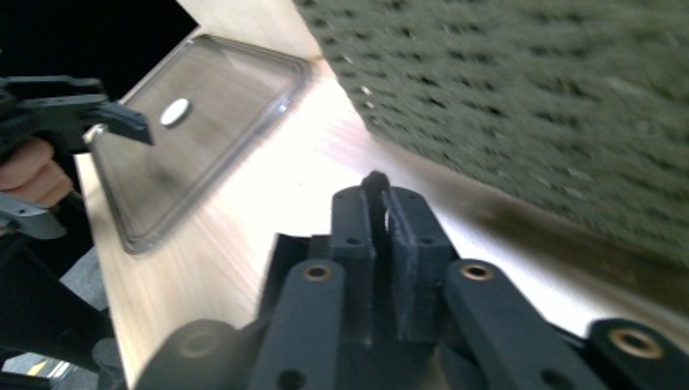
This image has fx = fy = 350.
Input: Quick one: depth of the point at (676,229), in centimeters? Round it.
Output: 10 centimeters
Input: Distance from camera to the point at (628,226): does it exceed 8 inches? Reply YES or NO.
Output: NO
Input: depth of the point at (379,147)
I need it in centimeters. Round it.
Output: 21 centimeters
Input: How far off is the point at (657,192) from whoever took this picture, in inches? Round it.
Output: 4 inches
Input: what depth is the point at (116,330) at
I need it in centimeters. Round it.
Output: 23 centimeters
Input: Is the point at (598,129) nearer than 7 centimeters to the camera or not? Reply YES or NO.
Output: NO
